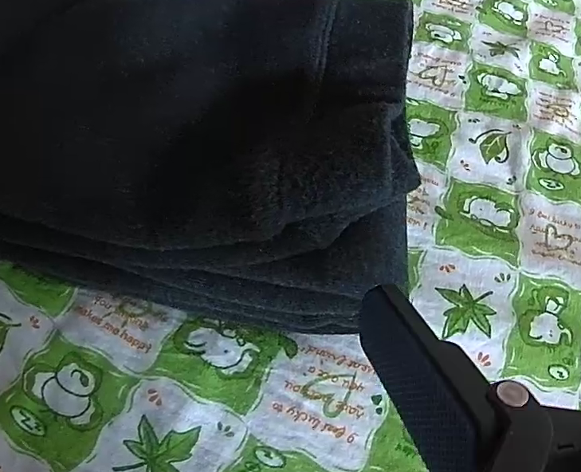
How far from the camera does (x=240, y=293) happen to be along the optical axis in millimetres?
158

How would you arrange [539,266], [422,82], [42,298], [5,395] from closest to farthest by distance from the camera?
[5,395], [42,298], [539,266], [422,82]

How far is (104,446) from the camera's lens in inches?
5.71

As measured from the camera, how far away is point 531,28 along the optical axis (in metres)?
0.30

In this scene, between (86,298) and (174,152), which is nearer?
(174,152)

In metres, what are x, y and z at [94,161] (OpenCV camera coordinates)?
(-0.063, -0.023, 0.148)

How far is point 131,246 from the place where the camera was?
137mm

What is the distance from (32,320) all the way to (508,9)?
0.36 m

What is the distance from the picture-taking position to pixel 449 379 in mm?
87

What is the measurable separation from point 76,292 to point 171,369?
51mm

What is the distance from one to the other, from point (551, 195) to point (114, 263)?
0.21m

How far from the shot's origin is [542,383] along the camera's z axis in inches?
6.69

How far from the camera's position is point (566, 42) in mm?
299

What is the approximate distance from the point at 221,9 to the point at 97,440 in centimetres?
16.7

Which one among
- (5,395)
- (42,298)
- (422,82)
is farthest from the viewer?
(422,82)

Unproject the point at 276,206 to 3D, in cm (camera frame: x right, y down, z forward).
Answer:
(-0.4, -0.8, 13.1)

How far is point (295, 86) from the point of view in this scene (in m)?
0.17

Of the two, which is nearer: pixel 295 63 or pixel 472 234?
pixel 295 63

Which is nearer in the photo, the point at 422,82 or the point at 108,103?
the point at 108,103

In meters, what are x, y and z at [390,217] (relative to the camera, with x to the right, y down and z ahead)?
(0.033, -0.005, 0.159)

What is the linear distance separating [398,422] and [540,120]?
0.19 m

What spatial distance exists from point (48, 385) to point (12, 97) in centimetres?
11.1

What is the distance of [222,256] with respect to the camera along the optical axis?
144mm
